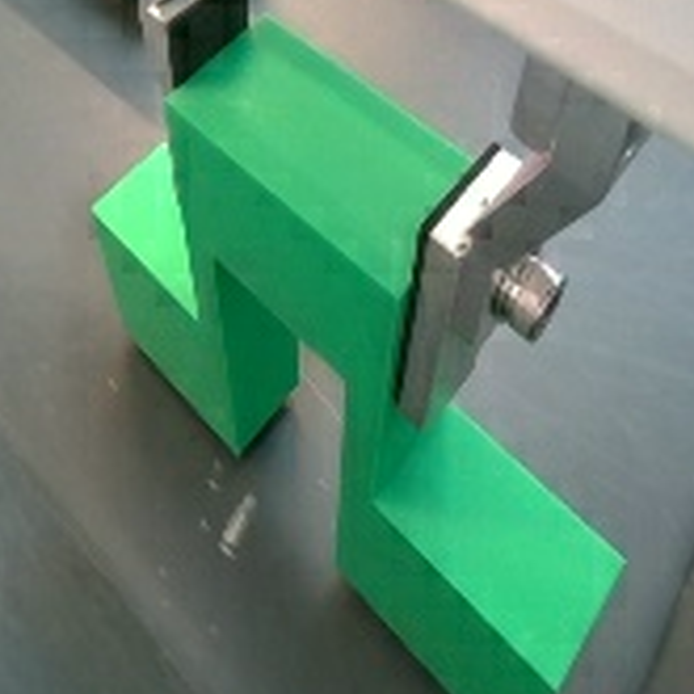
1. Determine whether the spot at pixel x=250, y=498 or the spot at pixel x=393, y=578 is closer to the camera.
spot at pixel x=393, y=578
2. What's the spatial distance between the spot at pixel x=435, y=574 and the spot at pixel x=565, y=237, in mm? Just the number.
150
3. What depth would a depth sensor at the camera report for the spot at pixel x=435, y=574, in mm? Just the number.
156
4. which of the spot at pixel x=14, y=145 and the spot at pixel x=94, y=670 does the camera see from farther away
spot at pixel x=14, y=145
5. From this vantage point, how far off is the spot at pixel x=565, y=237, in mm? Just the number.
271
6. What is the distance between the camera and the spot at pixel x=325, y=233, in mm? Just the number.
124
